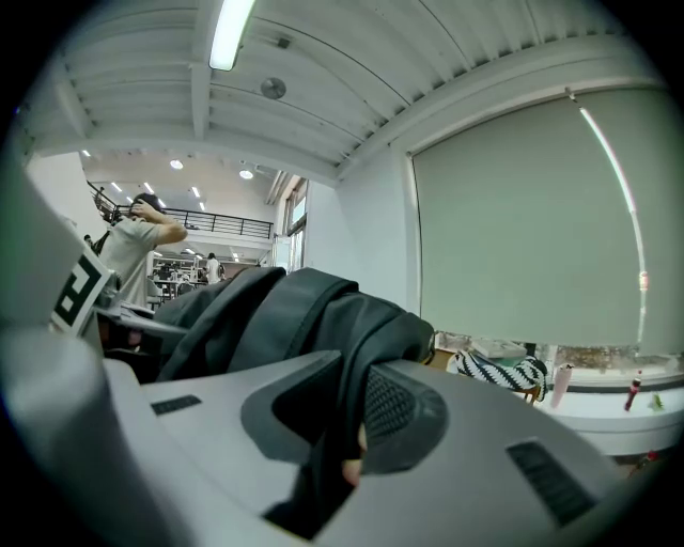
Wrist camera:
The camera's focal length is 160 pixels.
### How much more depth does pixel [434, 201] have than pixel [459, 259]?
around 0.18 m

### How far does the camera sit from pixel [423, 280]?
around 1.36 m

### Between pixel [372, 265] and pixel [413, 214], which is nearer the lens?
pixel [413, 214]

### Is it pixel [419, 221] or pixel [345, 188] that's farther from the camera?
pixel [345, 188]

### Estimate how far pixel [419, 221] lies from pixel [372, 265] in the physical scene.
around 0.63 m

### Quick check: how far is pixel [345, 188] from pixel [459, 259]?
around 1.74 m

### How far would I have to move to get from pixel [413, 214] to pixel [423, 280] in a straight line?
around 0.62 m

